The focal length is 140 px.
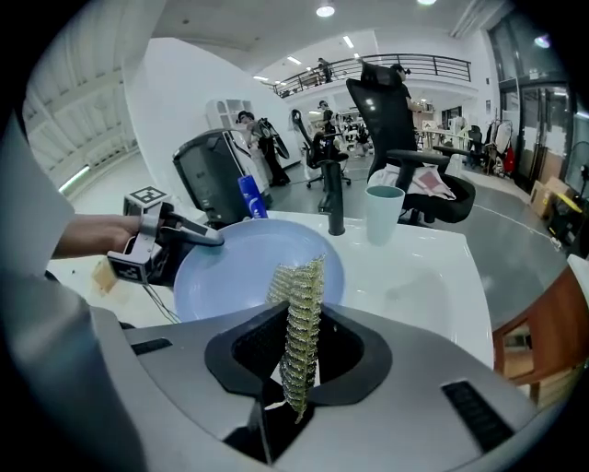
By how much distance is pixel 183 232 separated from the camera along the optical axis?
18.1 centimetres

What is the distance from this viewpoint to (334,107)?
11.355ft

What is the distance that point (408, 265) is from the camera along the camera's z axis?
0.244m

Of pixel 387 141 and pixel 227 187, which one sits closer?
pixel 387 141

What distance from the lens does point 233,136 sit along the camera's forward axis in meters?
1.135

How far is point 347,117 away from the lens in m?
3.572

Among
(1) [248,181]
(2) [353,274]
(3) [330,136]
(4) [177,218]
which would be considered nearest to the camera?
(4) [177,218]

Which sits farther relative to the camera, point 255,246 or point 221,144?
point 221,144

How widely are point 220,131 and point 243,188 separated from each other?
3.854 feet

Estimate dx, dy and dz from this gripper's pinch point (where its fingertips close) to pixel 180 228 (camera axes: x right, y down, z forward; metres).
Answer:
(-0.187, -0.064, 0.074)

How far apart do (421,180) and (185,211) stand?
137.1cm

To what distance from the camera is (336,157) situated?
1.639 meters

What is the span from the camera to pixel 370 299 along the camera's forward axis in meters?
0.222

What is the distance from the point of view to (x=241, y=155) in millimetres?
1262

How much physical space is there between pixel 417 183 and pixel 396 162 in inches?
4.98

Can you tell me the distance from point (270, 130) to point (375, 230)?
2.519 metres

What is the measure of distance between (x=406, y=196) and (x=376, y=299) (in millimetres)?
516

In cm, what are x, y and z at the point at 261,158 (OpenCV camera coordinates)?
(-73.9, -140.4, 230.1)

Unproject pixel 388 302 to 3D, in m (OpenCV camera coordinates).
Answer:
(0.151, 0.119, 0.206)

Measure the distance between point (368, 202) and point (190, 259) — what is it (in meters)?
0.342

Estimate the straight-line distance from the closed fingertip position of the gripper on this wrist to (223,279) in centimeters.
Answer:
16.7

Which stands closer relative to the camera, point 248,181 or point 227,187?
point 248,181

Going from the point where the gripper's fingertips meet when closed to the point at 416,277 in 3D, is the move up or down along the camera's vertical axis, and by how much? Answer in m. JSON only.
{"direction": "down", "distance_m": 0.031}

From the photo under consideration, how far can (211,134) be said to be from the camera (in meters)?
0.924

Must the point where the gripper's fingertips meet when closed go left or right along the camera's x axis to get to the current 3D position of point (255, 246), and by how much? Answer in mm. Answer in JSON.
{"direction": "left", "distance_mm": 81}

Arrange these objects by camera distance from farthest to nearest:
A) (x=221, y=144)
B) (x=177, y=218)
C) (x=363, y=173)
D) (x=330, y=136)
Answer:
1. (x=363, y=173)
2. (x=330, y=136)
3. (x=221, y=144)
4. (x=177, y=218)

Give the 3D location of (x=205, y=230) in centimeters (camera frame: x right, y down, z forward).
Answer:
(-16.7, -0.8, 21.3)
